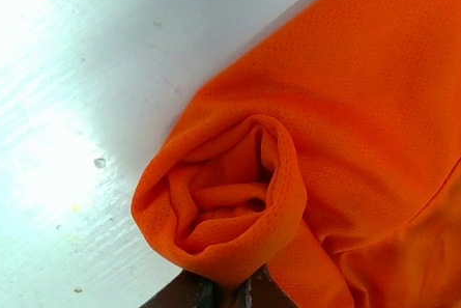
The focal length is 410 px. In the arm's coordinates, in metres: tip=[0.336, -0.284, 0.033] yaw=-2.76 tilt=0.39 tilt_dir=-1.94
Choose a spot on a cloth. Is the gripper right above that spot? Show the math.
Cloth: pixel (387, 154)
Where the gripper would land: (223, 219)
Error right in the image ≈ 0.062 m
Error up in the image ≈ 0.027 m
Image right, in the arm's axes = (cos(yaw), sin(yaw)) = (cos(-2.76), sin(-2.76)) = (-0.928, -0.372)
Image up, in the arm's axes = (-sin(yaw), cos(yaw)) = (0.372, -0.928)
Move = error right × image right + error up × image up = 0.062 × (-0.928, -0.372) + 0.027 × (0.372, -0.928) = (-0.047, -0.048) m
Goal = tip + move = (0.336, -0.284) + (-0.047, -0.048) = (0.289, -0.332) m
Distance to move = √((-0.047)² + (-0.048)²) = 0.067 m
Lined up (within 0.02 m)? 0.067 ≥ 0.02, so no
